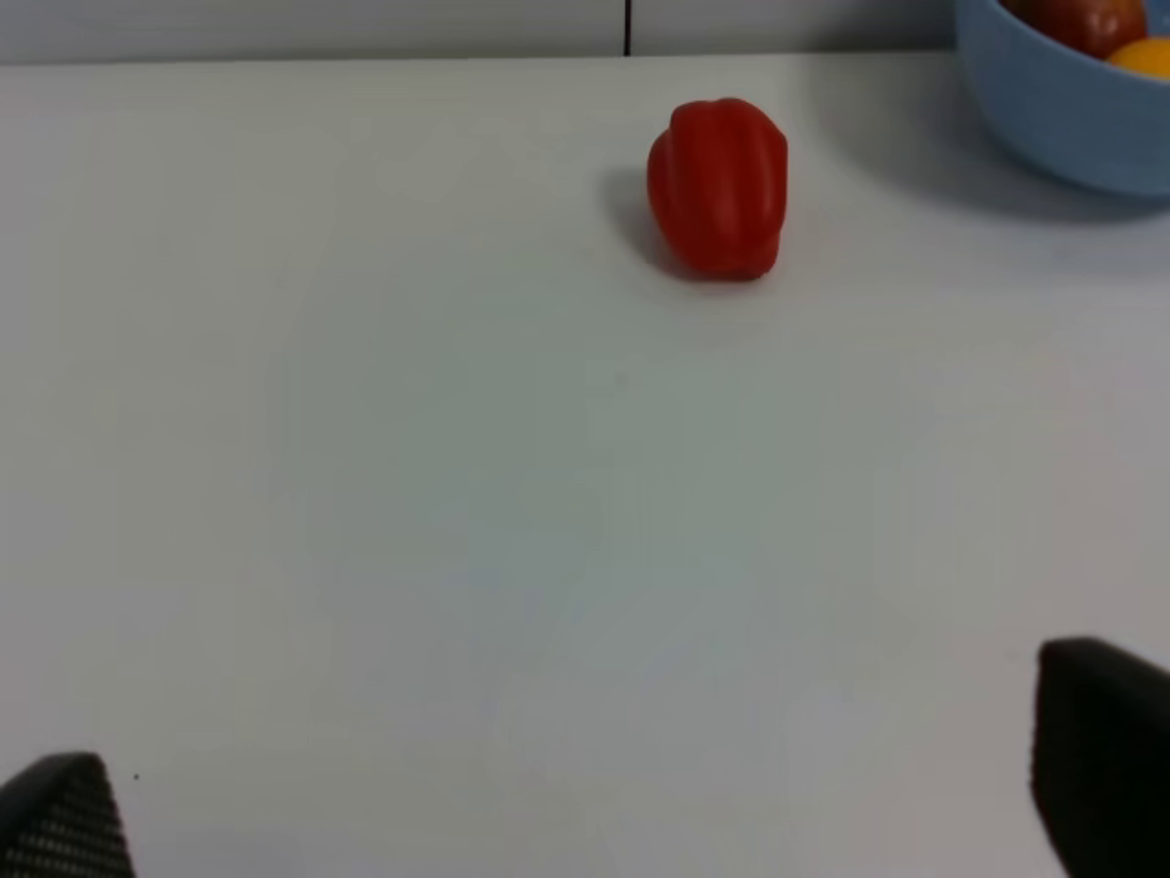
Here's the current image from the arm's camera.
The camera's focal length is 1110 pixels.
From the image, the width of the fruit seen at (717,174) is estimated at 6.7 centimeters.
